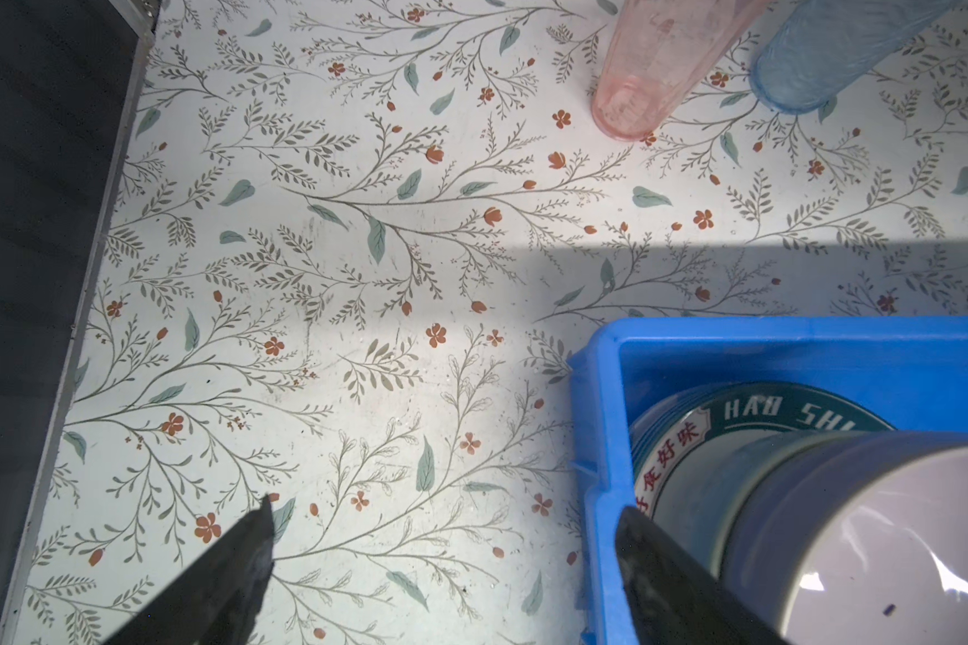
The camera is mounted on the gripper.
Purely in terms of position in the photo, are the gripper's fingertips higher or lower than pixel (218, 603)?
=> The gripper's fingertips are higher in the photo.
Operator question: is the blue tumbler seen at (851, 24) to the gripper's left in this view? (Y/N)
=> N
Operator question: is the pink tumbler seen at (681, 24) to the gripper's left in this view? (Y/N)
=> N
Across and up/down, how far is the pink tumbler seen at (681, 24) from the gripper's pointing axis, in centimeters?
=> Move the gripper 14.7 centimeters right and 13.4 centimeters up.
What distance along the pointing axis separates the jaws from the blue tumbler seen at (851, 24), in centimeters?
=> 24.7 centimeters along the approach axis.
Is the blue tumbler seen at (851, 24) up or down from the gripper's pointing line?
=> In the gripper's frame, pointing straight at the blue tumbler seen at (851, 24) requires the gripper to move up.
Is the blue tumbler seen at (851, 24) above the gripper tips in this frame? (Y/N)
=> Y.
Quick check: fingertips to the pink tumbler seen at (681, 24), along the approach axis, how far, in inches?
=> 8.2 inches more.
